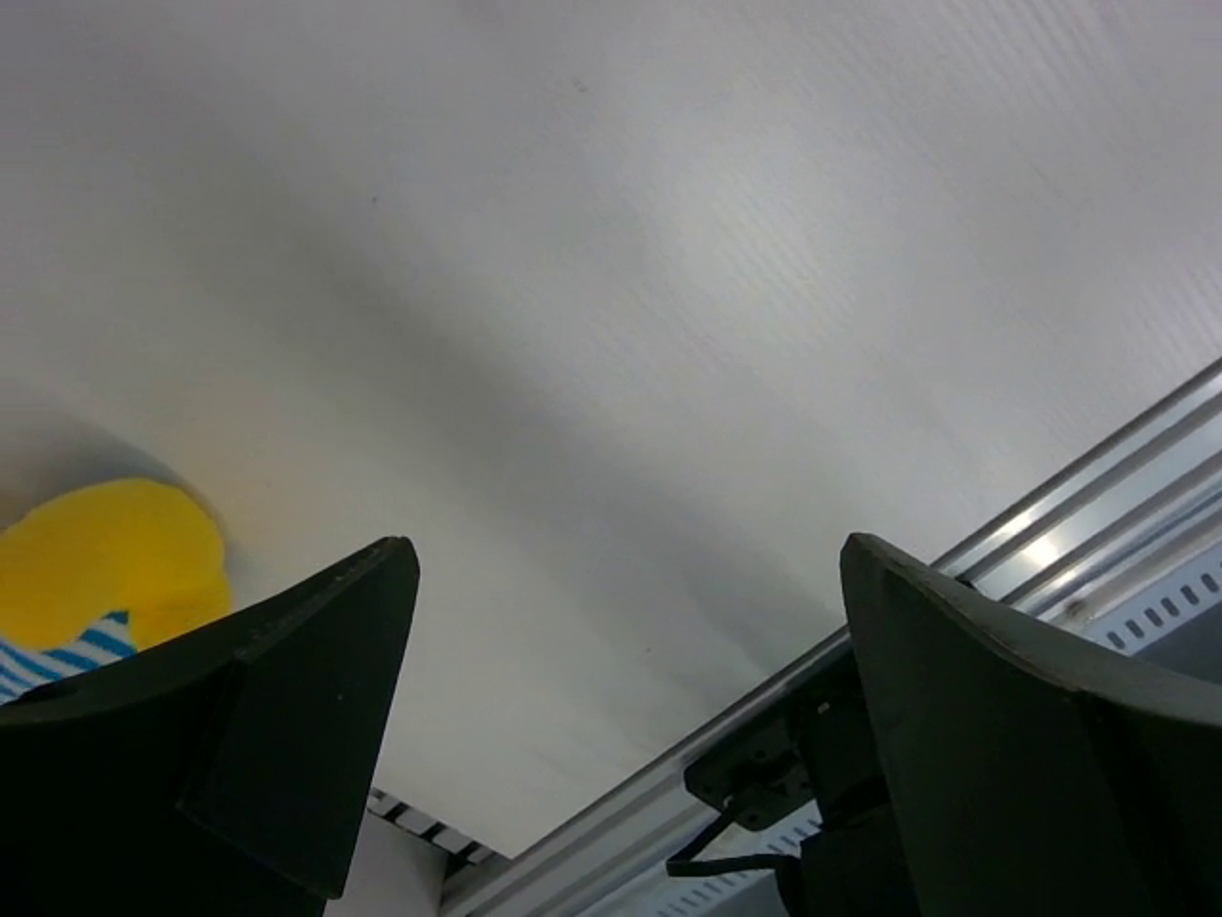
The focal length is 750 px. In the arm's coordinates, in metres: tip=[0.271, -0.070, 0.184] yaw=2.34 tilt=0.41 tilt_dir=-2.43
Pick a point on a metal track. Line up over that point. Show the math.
Metal track: pixel (1131, 511)
Spot straight below the gripper: (618, 316)
Offset right in the image: about 0.251 m
Offset up in the image: about -0.103 m
Image right, in the arm's axes = (cos(yaw), sin(yaw)) = (cos(2.34), sin(2.34)) = (-0.696, 0.718)
Image up, in the arm's axes = (-sin(yaw), cos(yaw)) = (-0.718, -0.696)
Move = offset right * image right + offset up * image up = 0.251 * (-0.696, 0.718) + (-0.103) * (-0.718, -0.696) = (-0.101, 0.252) m
Goal = tip + move = (0.271, -0.070) + (-0.101, 0.252) = (0.170, 0.182) m
Distance to move = sqrt((-0.101)^2 + 0.252^2) = 0.271 m
Lined up before moving (within 0.02 m)? 0.271 >= 0.02, so no
